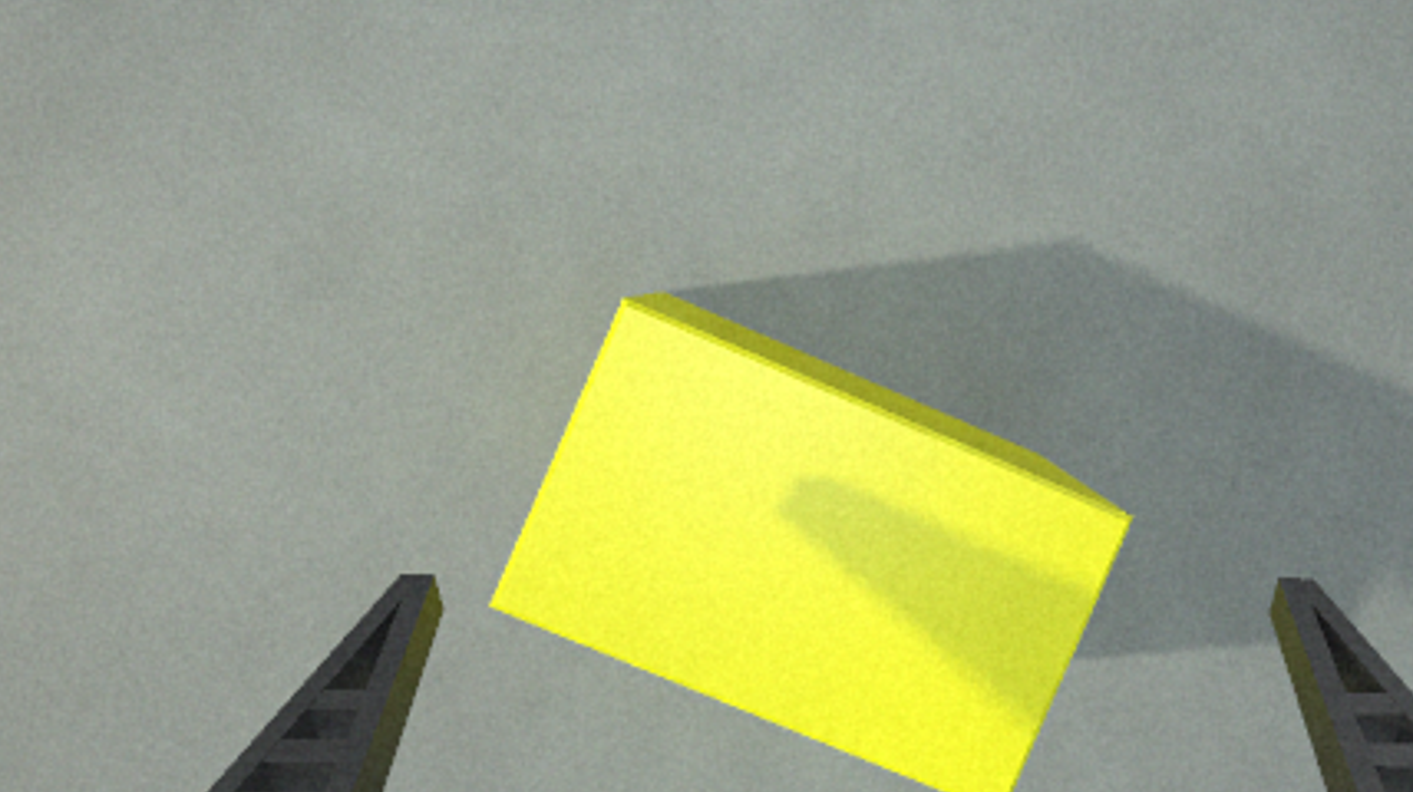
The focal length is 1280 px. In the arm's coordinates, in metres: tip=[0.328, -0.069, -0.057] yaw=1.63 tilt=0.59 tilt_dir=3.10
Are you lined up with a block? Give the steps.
Block: at (813, 549)
Where the gripper would land: (837, 525)
Error right in the picture ≈ -0.003 m
Error up in the picture ≈ -0.004 m
Picture right, in the arm's axes = (cos(yaw), sin(yaw)) = (cos(1.63), sin(1.63)) = (-0.059, 0.998)
Picture up, in the arm's axes = (-sin(yaw), cos(yaw)) = (-0.998, -0.059)
Move = error right * picture right + error up * picture up = -0.003 * (-0.059, 0.998) + (-0.004) * (-0.998, -0.059) = (0.004, -0.003) m
New position = tip + move = (0.328, -0.069) + (0.004, -0.003) = (0.332, -0.072) m
Length of the move = sqrt(0.004^2 + (-0.003)^2) = 0.005 m
Lined up (within 0.02 m)? 0.005 < 0.02, so yes
